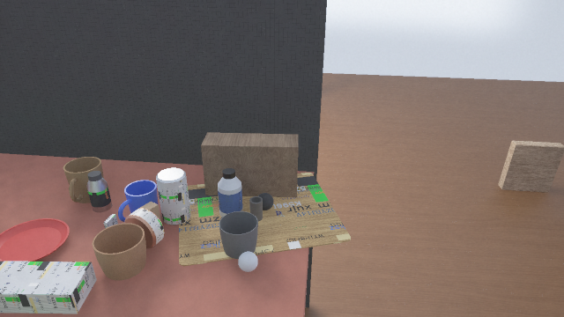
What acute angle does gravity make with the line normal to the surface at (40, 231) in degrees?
1°.
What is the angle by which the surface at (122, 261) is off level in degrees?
86°.
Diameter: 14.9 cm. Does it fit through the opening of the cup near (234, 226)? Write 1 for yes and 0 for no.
0
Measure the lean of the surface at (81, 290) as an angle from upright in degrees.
0°.
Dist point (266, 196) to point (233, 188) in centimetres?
9.2 cm.
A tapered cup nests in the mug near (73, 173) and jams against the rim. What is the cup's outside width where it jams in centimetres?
8.0 cm.
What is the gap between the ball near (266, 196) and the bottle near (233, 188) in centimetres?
3.4 cm.
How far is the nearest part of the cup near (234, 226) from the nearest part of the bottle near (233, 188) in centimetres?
6.8 cm.
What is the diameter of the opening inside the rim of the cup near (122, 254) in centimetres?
9.0 cm.
